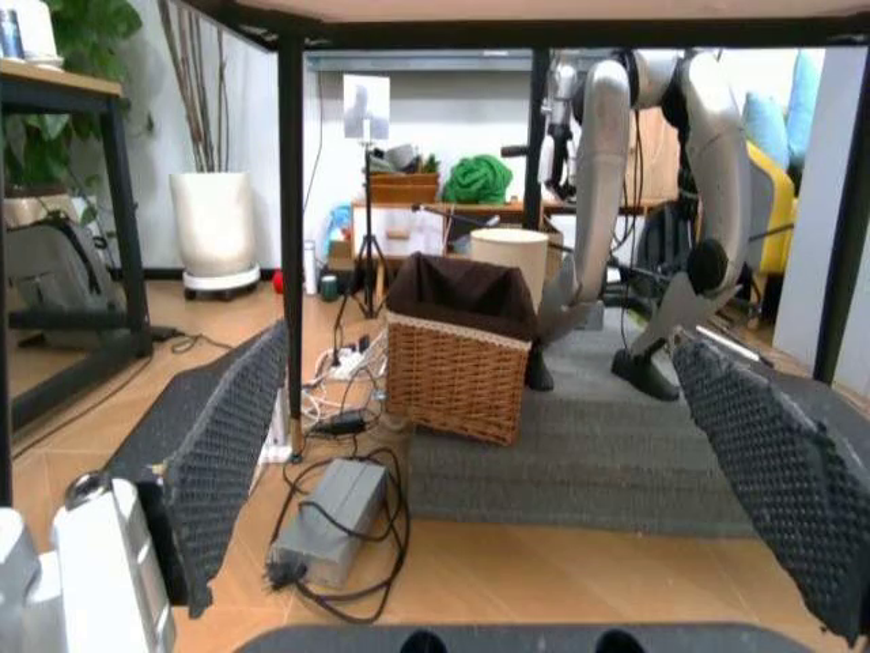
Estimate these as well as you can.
Prompt: length the wicker basket @ (454,377) please
Response: 28.6 centimeters

